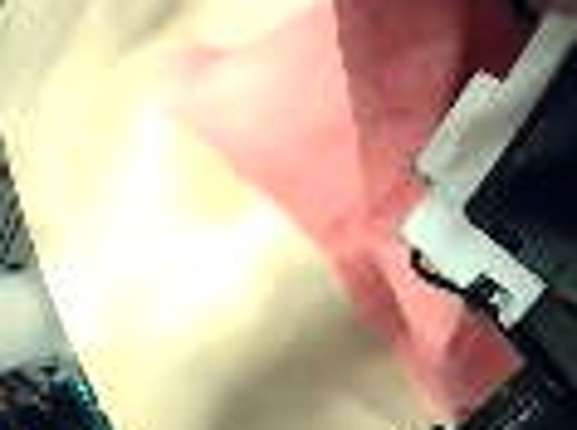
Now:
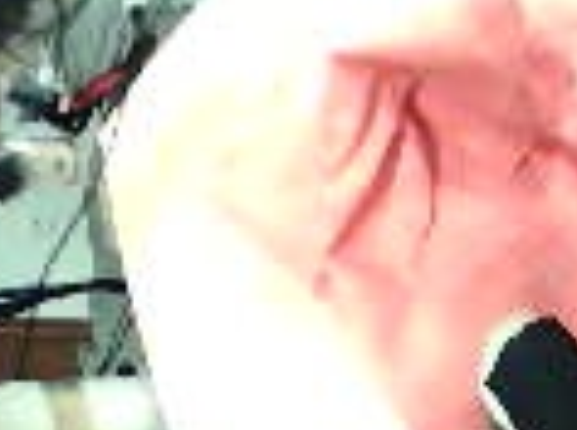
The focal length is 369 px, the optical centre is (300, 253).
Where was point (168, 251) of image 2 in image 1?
[56, 121]
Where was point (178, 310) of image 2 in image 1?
[67, 186]
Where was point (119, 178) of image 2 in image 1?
[4, 51]
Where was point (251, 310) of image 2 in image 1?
[150, 174]
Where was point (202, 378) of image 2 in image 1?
[97, 259]
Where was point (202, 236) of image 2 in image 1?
[94, 99]
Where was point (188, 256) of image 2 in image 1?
[77, 123]
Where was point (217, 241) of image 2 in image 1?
[111, 102]
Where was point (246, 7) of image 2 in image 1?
out of view
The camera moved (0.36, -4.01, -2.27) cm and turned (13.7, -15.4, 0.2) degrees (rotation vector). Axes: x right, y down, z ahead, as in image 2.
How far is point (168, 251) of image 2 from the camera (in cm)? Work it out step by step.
Match in image 1: (56, 121)
Lens distortion: too large to triangulate
Depth by eye ≈ 37.9 cm
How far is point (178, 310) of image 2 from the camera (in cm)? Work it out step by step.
Match in image 1: (67, 186)
Lens distortion: too large to triangulate
Depth by eye ≈ 35.8 cm
